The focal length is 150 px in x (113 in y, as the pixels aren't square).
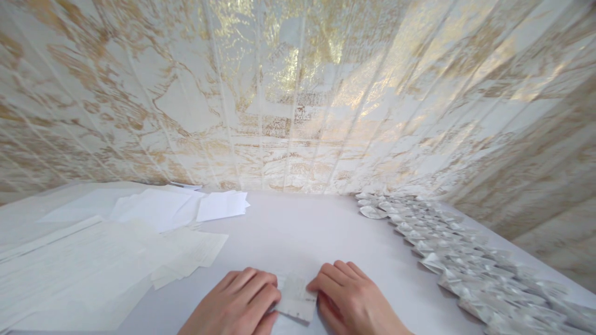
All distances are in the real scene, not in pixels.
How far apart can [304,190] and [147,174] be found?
0.451 m

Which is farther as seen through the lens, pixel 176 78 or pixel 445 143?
pixel 445 143

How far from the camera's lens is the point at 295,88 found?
10.06 inches

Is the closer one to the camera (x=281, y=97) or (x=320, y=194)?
(x=281, y=97)

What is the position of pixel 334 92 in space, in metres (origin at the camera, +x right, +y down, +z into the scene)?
(0.066, -0.184, 0.261)

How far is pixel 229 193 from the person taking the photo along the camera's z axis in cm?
42.7

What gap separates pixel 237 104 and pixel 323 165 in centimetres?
26.7

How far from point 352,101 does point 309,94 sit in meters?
0.085

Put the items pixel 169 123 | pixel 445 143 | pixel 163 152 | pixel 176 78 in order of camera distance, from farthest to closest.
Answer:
1. pixel 445 143
2. pixel 163 152
3. pixel 169 123
4. pixel 176 78

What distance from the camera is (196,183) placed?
0.436 m

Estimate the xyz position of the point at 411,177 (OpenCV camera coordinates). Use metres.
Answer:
(0.370, 0.035, 0.475)

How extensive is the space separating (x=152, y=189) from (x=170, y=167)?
9.5 centimetres

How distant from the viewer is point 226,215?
0.356 metres

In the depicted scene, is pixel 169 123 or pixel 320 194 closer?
pixel 169 123

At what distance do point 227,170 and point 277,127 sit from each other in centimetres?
20.7

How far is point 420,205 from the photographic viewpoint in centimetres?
49.3

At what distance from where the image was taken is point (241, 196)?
0.426 m

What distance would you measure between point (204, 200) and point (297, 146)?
0.309m

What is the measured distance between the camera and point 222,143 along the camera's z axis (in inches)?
13.03

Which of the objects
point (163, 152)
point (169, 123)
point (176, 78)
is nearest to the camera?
point (176, 78)

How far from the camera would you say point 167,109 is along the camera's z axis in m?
0.279

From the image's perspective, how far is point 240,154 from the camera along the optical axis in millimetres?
353

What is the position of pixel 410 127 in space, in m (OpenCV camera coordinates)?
(0.262, -0.129, 0.341)
